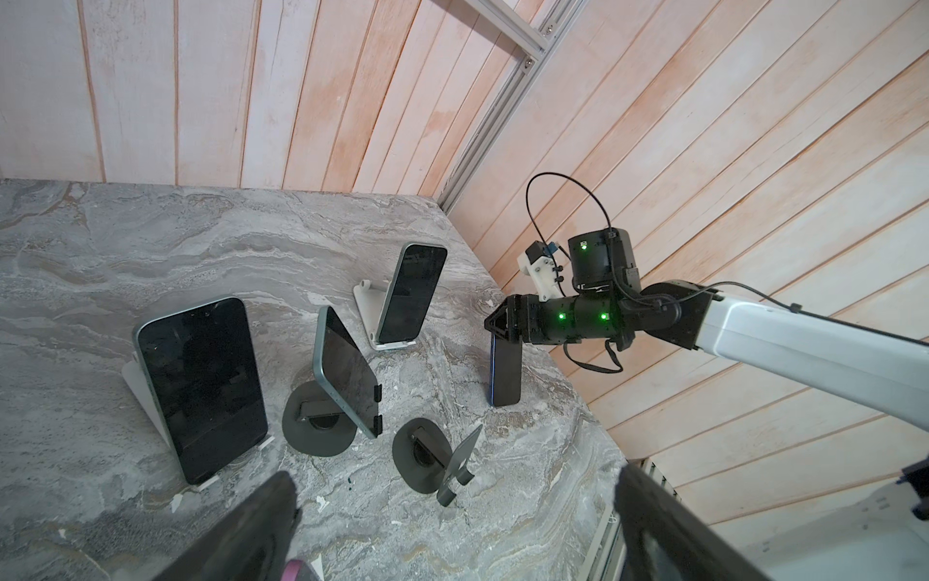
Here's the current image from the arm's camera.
Query: Under 26 inches from my fingertips to the white stand at (369, 293)? Write 1 for yes and 0 for no.
Result: 1
Query: For alignment with the round dark stand at (321, 430), would you move the gripper left or right?
Result: left
Query: Forward gap along the gripper's pointing direction between gripper tips and the round dark stand at (321, 430)?
Result: 8.1 inches
